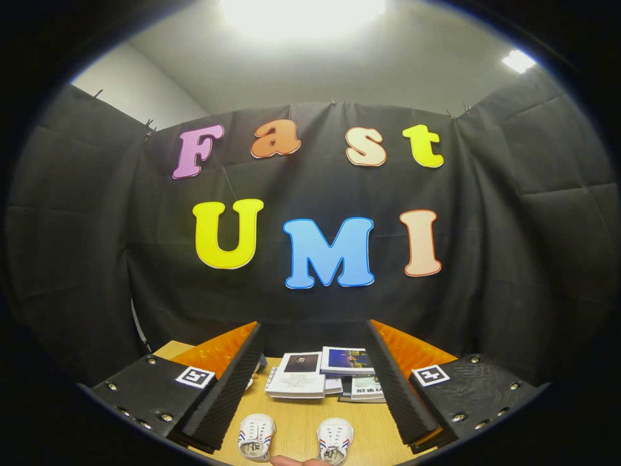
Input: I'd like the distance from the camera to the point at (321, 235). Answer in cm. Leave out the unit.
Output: 83.7
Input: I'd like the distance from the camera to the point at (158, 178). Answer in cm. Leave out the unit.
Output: 95.1
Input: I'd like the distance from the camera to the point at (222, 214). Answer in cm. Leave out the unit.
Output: 88.2
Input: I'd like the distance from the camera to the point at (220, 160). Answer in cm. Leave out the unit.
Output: 93.1
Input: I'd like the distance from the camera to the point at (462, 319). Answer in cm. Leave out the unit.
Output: 73.4
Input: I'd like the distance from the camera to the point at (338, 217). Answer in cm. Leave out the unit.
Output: 84.5
